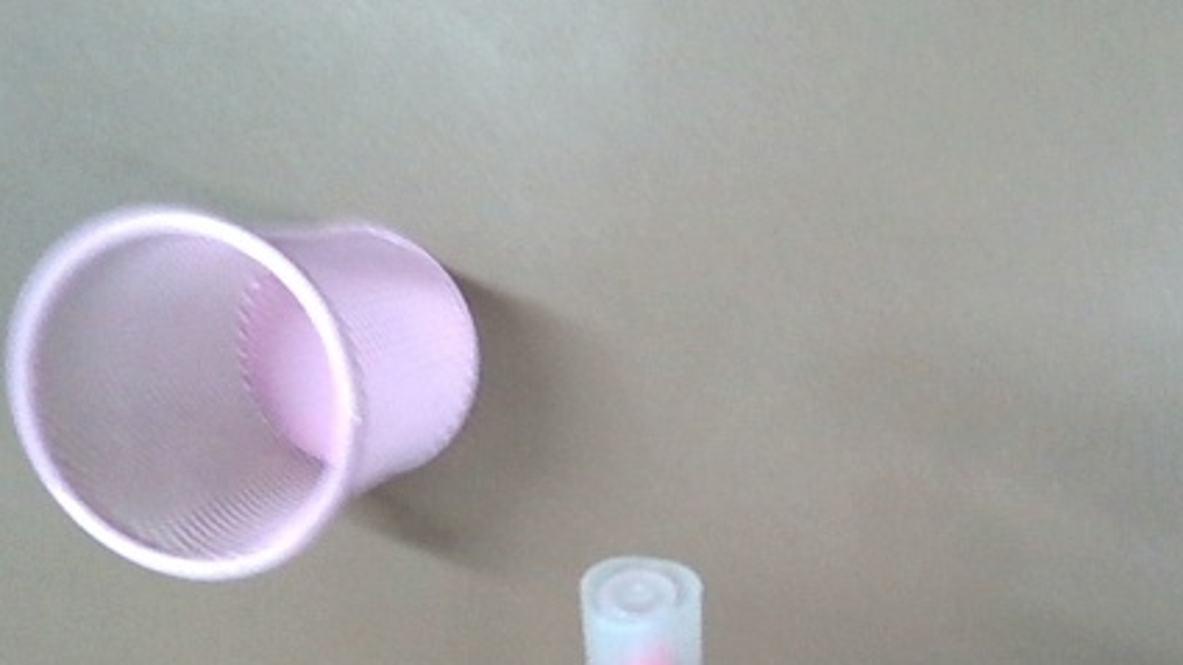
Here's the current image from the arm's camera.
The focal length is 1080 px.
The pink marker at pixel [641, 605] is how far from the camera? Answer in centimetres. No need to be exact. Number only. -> 14
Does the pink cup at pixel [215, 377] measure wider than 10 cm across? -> no
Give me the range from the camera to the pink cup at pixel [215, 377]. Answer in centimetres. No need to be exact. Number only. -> 33
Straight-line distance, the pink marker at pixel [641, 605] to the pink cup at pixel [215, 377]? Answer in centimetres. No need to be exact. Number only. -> 25
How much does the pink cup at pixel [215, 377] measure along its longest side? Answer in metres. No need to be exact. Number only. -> 0.12
